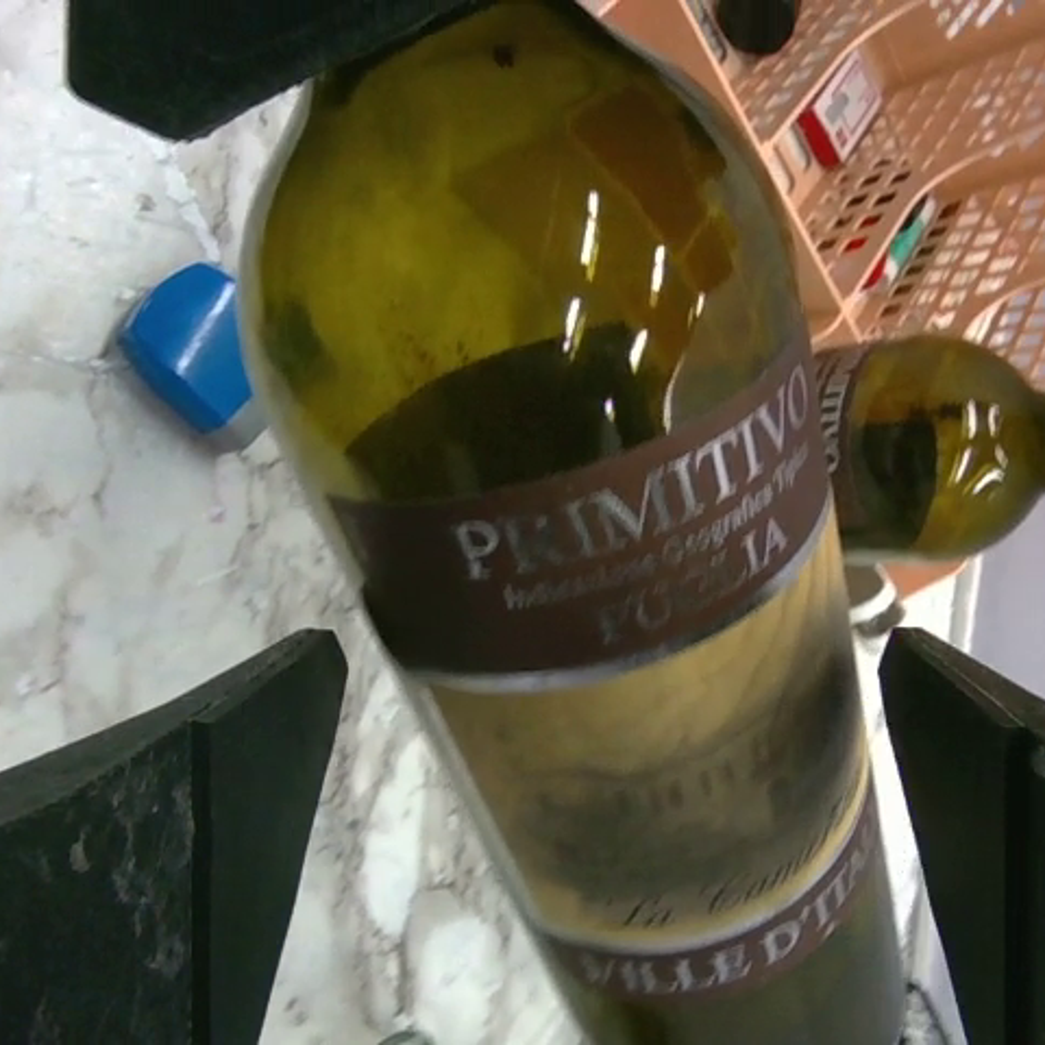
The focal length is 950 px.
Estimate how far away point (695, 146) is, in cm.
10.8
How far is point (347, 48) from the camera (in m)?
0.09
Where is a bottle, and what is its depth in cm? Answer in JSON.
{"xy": [530, 364], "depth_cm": 9.9}
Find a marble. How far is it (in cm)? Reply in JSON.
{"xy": [5, 564], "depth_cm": 27.8}
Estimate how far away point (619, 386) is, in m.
0.10
